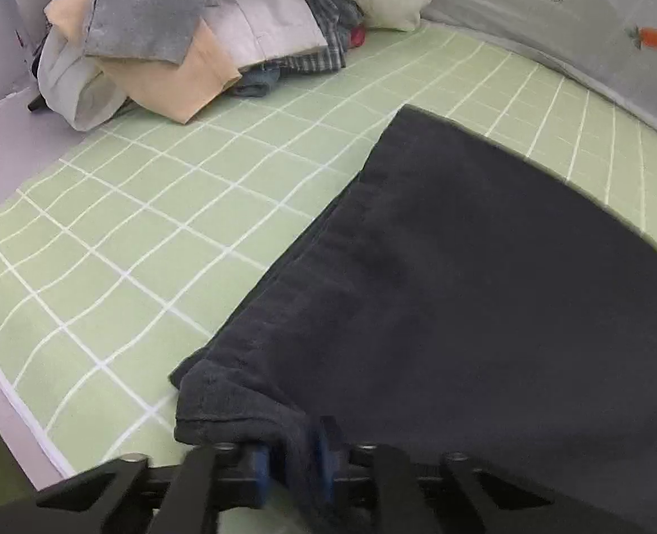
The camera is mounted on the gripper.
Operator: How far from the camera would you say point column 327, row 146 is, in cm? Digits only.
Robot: 29.3
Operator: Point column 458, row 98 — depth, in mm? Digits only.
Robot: 360
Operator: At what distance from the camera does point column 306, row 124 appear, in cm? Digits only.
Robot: 31.2
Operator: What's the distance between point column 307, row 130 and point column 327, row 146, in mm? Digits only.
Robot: 27
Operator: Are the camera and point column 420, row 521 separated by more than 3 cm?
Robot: yes
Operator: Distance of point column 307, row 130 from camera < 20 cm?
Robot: no
